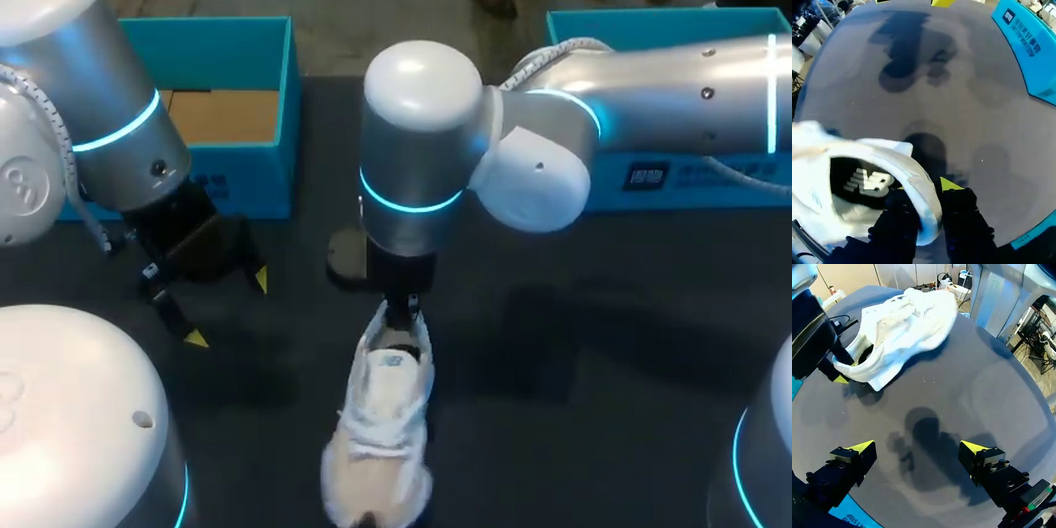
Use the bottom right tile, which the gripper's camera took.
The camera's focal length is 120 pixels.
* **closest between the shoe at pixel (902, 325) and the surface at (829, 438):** shoe at pixel (902, 325)
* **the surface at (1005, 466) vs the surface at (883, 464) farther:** surface at (883, 464)
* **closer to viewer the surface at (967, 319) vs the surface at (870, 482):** surface at (870, 482)
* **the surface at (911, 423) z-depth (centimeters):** 23.1
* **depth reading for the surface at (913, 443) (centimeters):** 22.0
